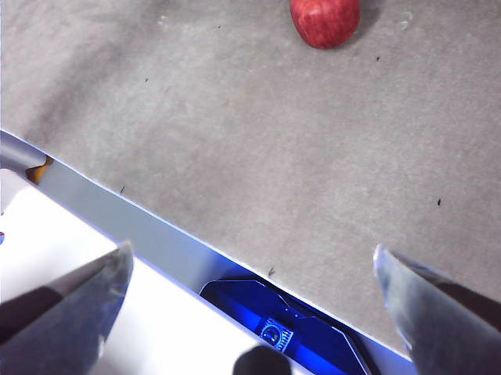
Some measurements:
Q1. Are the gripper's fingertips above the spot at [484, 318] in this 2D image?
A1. yes

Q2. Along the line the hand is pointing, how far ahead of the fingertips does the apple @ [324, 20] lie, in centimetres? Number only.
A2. 27.3

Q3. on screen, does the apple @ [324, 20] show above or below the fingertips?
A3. above

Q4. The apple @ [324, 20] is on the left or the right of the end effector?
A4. right

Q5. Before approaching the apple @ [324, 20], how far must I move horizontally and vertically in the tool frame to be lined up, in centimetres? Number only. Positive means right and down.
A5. 6.8, -9.9

